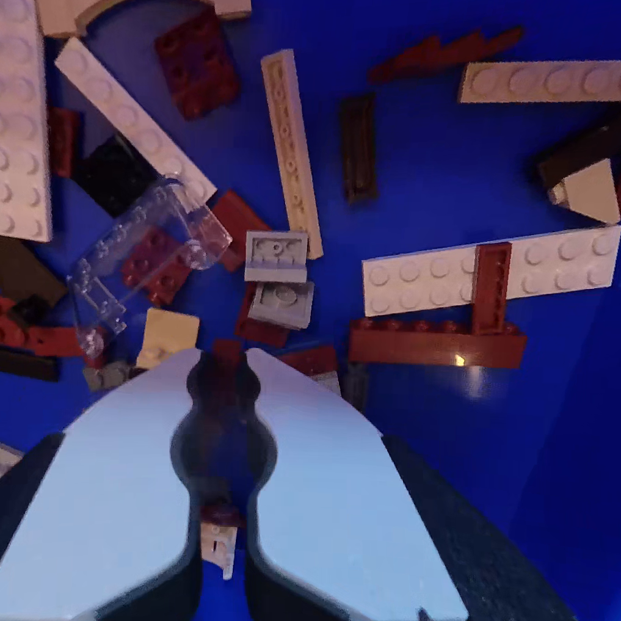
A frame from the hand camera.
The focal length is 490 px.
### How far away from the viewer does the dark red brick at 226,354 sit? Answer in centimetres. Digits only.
15.0

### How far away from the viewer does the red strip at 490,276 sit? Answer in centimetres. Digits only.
14.7

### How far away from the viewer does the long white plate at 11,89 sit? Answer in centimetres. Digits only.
12.0

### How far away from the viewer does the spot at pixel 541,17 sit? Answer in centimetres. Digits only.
13.4

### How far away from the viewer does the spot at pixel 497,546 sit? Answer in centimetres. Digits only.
7.5

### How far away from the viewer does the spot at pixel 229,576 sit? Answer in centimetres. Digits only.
15.9

